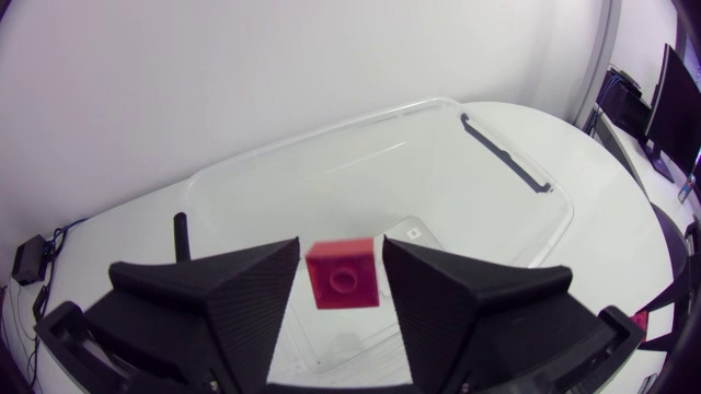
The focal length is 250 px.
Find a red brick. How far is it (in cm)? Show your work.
Pixel: (345, 277)
Edges: (310, 277), (375, 271)
Span in pixels = √((375 − 310)² + (277 − 271)²) = 65 px
True span ≈ 2.6 cm
Distance = focal length × true span ÷ span in pixels = 250 × 2.6 ÷ 65 = 10.0 cm
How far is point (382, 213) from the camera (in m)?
0.312
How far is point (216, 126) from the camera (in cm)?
40.2
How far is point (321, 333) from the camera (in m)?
0.245
